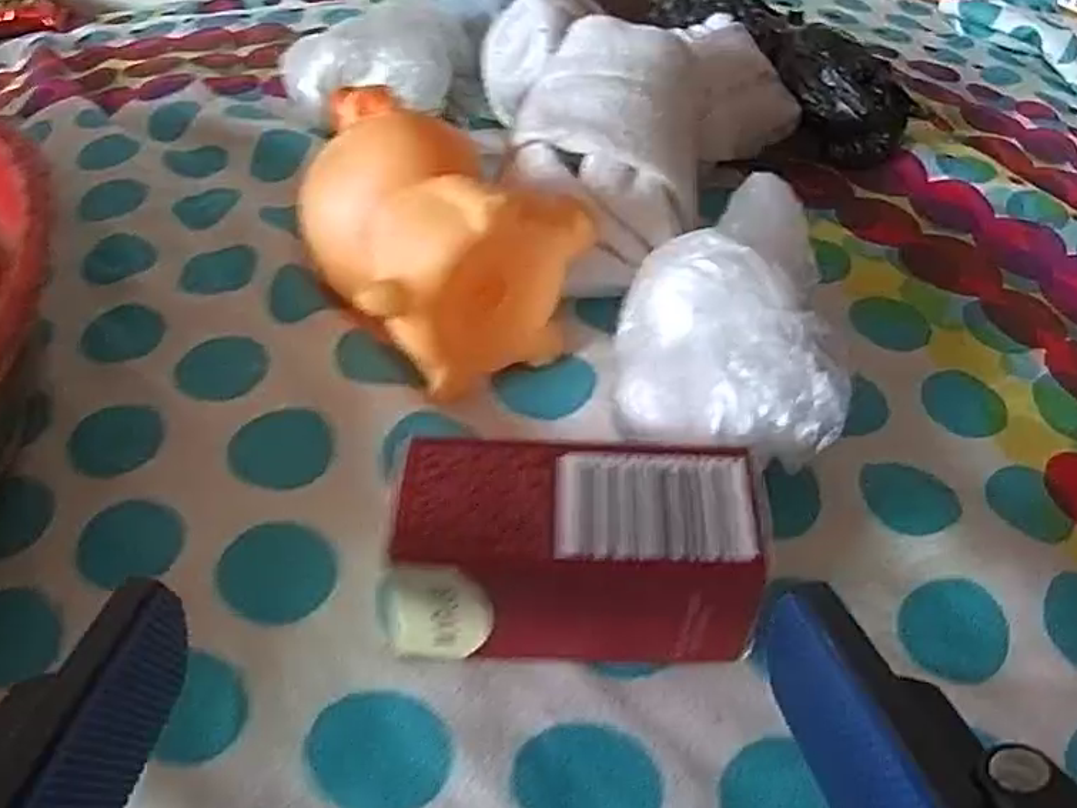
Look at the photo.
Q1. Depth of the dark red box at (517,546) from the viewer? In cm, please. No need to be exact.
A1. 14 cm

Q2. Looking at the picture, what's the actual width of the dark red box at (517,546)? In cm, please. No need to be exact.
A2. 4 cm

